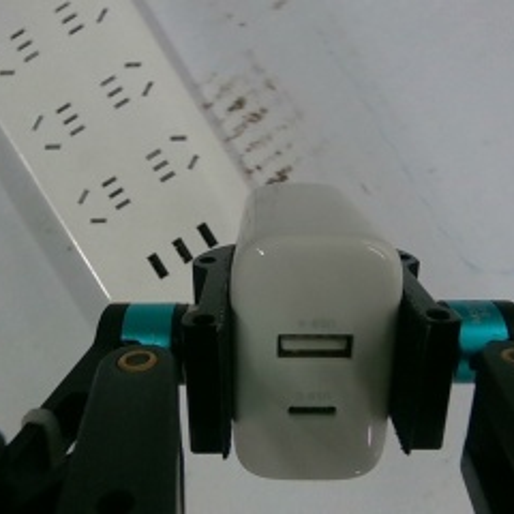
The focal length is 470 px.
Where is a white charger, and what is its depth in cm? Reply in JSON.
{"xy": [309, 330], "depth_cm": 8.6}
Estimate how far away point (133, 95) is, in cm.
22.5
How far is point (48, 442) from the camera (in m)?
0.066
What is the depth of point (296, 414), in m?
0.091
